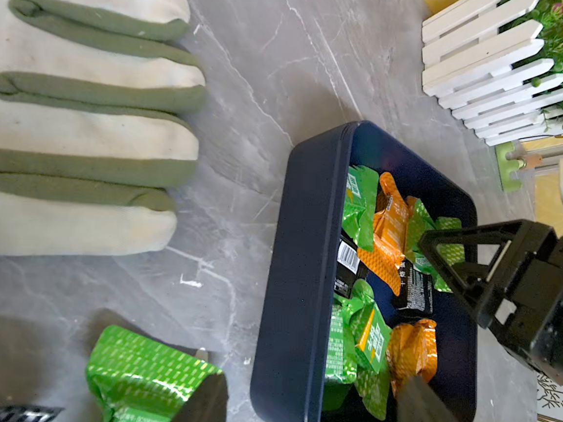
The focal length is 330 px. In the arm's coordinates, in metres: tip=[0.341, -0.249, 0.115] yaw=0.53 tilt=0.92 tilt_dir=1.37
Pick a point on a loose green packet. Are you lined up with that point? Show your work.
Loose green packet: at (140, 381)
Spot straight below the gripper: (171, 335)
Gap right in the picture ≈ -0.015 m
Gap up in the picture ≈ -0.018 m
Picture right, in the arm's axes = (cos(yaw), sin(yaw)) = (cos(0.53), sin(0.53)) = (0.863, 0.506)
Picture up, in the arm's axes = (-sin(yaw), cos(yaw)) = (-0.506, 0.863)
Move = gap right × picture right + gap up × picture up = -0.015 × (0.863, 0.506) + (-0.018) × (-0.506, 0.863) = (-0.004, -0.023) m
New position = tip + move = (0.341, -0.249) + (-0.004, -0.023) = (0.337, -0.272) m
Length of the move = √((-0.004)² + (-0.023)²) = 0.023 m
Lined up (within 0.02 m)? 0.023 ≥ 0.02, so no
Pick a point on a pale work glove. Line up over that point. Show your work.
Pale work glove: at (39, 101)
Spot straight below the gripper: (171, 335)
Gap right in the picture ≈ -0.066 m
Gap up in the picture ≈ 0.101 m
Picture right, in the arm's axes = (cos(yaw), sin(yaw)) = (cos(0.53), sin(0.53)) = (0.863, 0.506)
Picture up, in the arm's axes = (-sin(yaw), cos(yaw)) = (-0.506, 0.863)
Move = gap right × picture right + gap up × picture up = -0.066 × (0.863, 0.506) + 0.101 × (-0.506, 0.863) = (-0.108, 0.054) m
New position = tip + move = (0.341, -0.249) + (-0.108, 0.054) = (0.233, -0.195) m
Length of the move = √((-0.108)² + 0.054²) = 0.121 m
Lined up before the move (within 0.02 m)? 0.121 ≥ 0.02, so no
